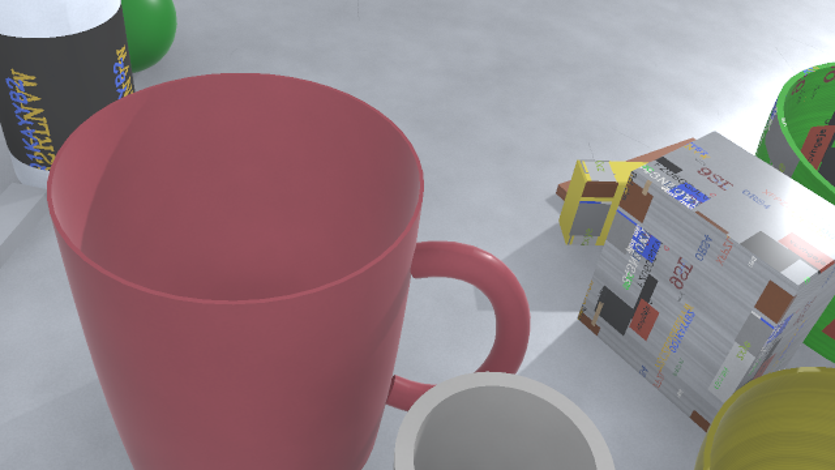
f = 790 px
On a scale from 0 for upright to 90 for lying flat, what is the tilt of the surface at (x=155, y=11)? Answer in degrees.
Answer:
26°
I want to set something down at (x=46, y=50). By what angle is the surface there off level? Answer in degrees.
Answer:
90°
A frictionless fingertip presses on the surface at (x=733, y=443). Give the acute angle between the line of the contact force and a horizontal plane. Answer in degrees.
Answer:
27°
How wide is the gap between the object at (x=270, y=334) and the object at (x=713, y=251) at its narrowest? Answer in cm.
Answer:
7.1 cm
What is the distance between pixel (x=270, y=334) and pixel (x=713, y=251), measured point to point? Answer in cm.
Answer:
15.3 cm
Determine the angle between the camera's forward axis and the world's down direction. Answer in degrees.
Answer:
48°
